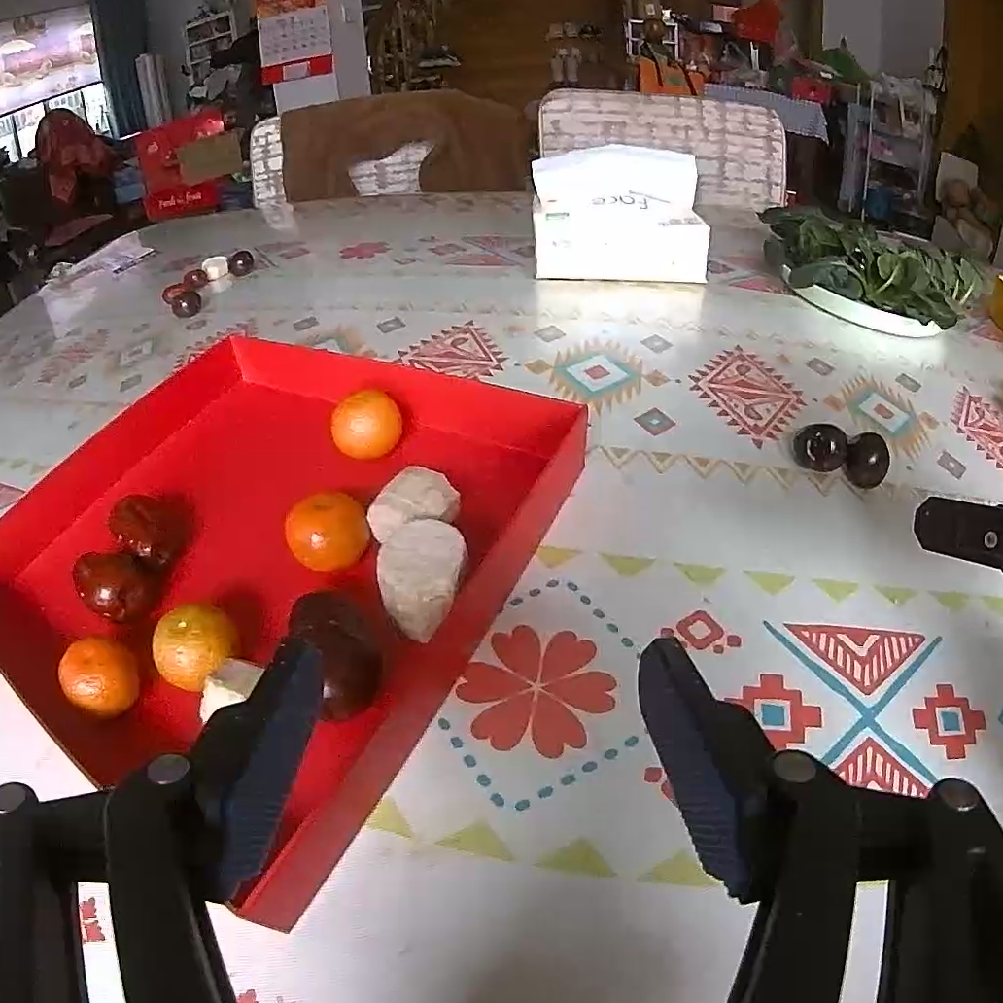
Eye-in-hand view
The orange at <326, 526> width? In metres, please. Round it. 0.03
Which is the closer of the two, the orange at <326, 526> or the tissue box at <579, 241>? orange
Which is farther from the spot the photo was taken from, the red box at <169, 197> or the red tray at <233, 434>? red box
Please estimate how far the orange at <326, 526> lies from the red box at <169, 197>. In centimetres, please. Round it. 282
